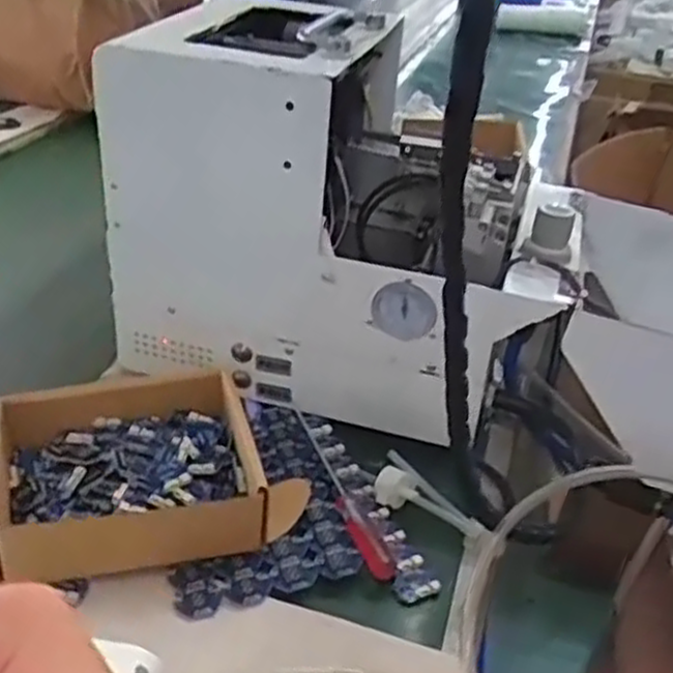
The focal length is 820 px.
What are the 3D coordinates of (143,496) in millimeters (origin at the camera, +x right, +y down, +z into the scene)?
(-124, 103, 519)

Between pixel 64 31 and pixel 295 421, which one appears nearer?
pixel 295 421

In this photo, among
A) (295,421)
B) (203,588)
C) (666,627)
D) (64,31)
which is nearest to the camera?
(203,588)

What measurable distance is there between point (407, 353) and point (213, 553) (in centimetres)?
19.6

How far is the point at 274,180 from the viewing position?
1.778ft

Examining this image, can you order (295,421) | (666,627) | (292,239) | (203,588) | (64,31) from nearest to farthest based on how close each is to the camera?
1. (203,588)
2. (292,239)
3. (295,421)
4. (666,627)
5. (64,31)

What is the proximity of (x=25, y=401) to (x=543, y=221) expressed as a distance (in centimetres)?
38.9

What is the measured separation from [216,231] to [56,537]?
0.766 ft

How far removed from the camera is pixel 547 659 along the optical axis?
3.935ft

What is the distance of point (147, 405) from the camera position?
1.951 feet

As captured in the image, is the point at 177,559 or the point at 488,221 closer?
the point at 177,559

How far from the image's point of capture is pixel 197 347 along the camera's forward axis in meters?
0.64

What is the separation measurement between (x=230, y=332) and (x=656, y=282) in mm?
461

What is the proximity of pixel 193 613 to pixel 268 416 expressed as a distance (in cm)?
18.6

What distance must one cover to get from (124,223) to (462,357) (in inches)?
12.06

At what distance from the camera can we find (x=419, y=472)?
0.59 m

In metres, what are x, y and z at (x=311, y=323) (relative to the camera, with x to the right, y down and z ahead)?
(-0.019, -0.009, 0.597)

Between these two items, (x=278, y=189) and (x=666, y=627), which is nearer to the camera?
(x=278, y=189)

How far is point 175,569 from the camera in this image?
20.10 inches

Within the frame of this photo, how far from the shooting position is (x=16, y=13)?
113.4cm

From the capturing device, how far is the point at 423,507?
574mm

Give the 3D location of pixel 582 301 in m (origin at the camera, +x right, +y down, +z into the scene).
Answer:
(0.165, -0.023, 0.551)

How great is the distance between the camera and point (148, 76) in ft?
1.75
